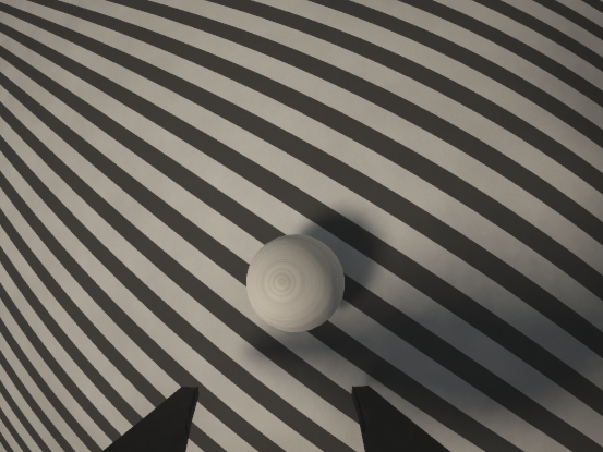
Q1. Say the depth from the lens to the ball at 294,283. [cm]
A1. 13.8 centimetres

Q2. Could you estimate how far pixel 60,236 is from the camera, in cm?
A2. 21.9 centimetres

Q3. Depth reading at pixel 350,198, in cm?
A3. 17.8 centimetres

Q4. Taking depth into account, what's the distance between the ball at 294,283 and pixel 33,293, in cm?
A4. 19.8 centimetres

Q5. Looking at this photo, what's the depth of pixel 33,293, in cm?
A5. 21.9 centimetres

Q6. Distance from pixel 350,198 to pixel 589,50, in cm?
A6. 15.9 centimetres

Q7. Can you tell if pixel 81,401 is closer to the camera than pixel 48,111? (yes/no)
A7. Yes

